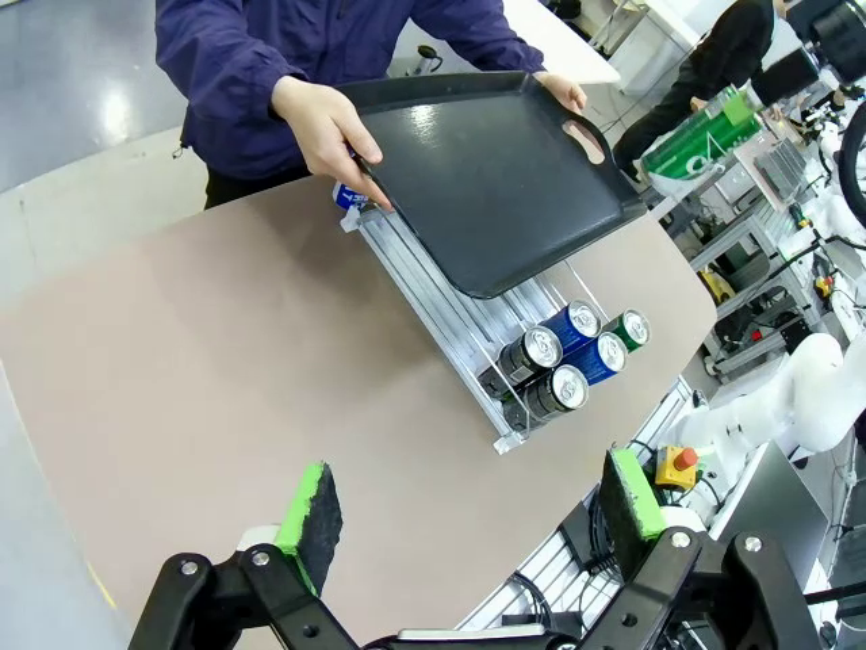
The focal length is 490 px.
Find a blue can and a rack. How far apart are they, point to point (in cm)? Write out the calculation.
Blue can: pixel (600, 359), depth ~ 55.9 cm
Rack: pixel (470, 328), depth ~ 66.5 cm
Difference across the image ~ 15.2 cm
Depth difference = 66.5 - 55.9 = 10.6 cm
Straight-line distance = sqrt(difference across the image**2 + depth difference**2) = sqrt(15.2**2 + 10.6**2) = 18.5 cm
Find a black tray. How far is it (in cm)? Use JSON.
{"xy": [497, 190], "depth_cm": 55.2}
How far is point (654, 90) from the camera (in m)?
3.205
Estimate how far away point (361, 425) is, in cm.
55.3
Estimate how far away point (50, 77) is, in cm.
147.9
